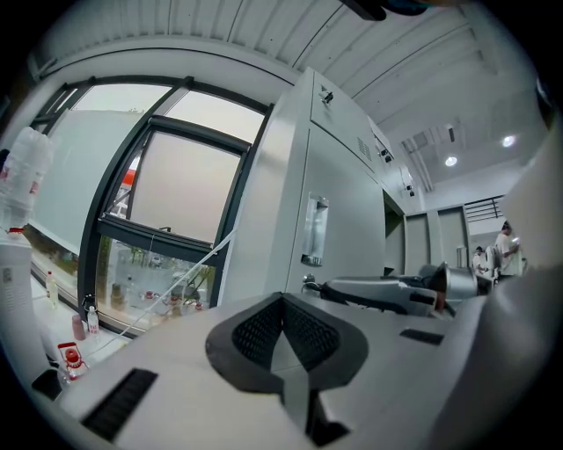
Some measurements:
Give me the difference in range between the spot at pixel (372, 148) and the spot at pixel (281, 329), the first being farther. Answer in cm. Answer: The spot at pixel (372, 148) is farther by 28.2 cm.
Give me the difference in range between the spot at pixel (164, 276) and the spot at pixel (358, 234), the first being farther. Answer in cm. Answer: The spot at pixel (164, 276) is farther by 36.6 cm.
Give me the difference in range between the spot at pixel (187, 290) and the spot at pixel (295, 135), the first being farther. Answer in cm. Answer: The spot at pixel (187, 290) is farther by 46.1 cm.
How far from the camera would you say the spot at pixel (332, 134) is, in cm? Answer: Somewhere near 26.8 cm.
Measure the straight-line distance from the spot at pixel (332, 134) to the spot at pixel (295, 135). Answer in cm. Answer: I get 13.0 cm.
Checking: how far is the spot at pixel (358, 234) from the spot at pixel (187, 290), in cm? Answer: Just about 92.0 cm.
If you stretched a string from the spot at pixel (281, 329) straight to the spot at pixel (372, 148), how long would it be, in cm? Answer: About 56.7 cm, straight-line.
